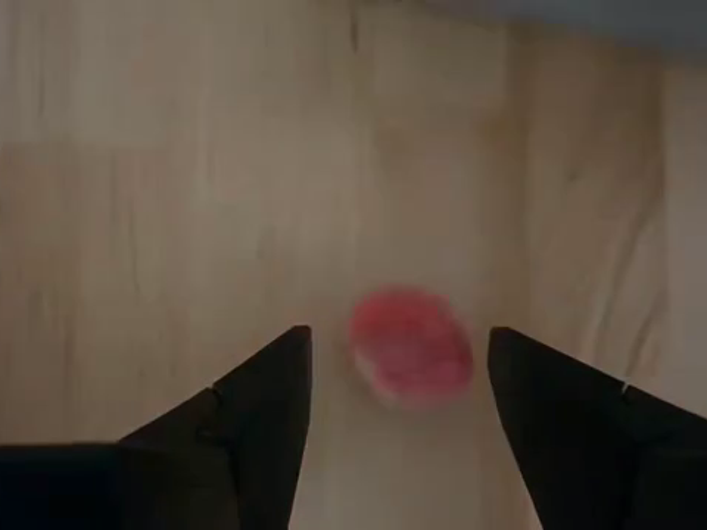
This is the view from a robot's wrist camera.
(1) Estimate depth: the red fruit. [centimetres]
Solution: 13.2 cm
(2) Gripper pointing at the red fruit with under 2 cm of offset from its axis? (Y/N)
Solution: Y
